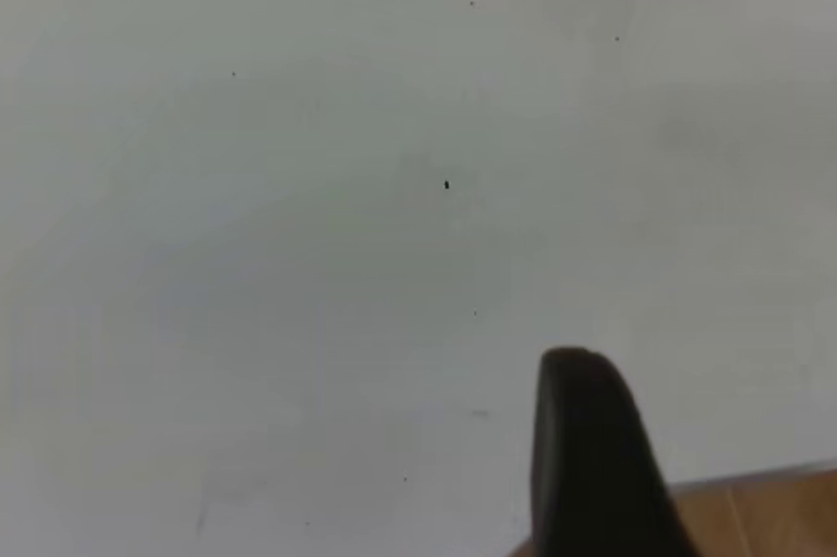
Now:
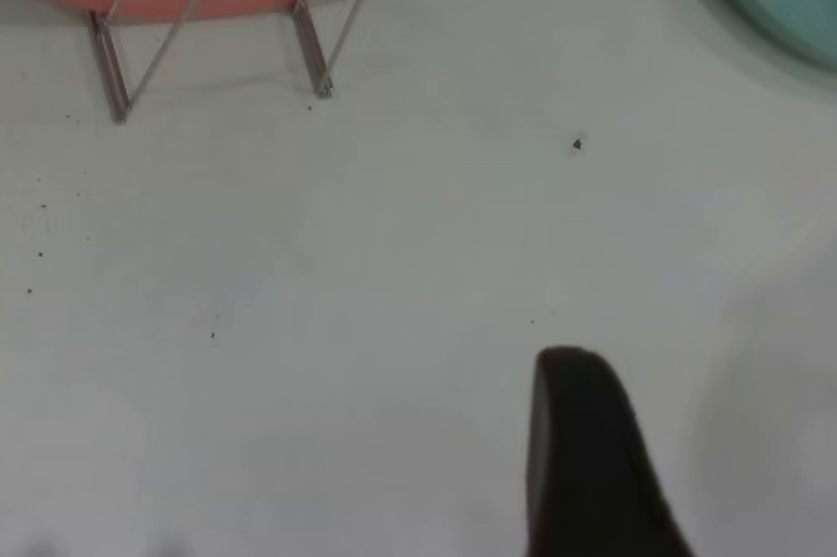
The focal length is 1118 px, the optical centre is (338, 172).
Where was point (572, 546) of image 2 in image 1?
on the gripper
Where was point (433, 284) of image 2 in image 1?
[817, 12]
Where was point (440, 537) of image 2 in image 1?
[826, 200]
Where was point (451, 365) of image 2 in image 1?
[836, 73]
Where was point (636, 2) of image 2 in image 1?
out of view
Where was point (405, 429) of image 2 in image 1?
[791, 118]
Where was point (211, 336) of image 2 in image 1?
[615, 41]
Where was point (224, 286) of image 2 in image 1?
[626, 7]
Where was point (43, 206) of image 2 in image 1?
out of view
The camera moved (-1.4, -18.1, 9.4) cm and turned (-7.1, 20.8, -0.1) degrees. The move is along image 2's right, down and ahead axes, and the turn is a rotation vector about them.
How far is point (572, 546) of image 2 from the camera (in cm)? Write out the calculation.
Match in image 1: it moves with the camera, so can't triangulate
Depth ≈ 8.8 cm
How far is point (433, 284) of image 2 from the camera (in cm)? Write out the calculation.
Match in image 1: (817, 12)
Lens distortion: small
Corrected for the turn = (817, 12) rotated by (7.1, -20.8, 0.1) degrees = (391, -114)
Parallax in y = -114 − 284 = -398 px
Pixels from centre = -114 − 172 = -286 px
Depth = (focal length × move down − pixels from centre × move ahead) ÷ parallax = (1118 × (-18.1) − (-286) × 9.4) ÷ (-398) = (-20235.8 − (-2688.4)) ÷ (-398) = -17547.4 ÷ (-398) = 44.1 cm
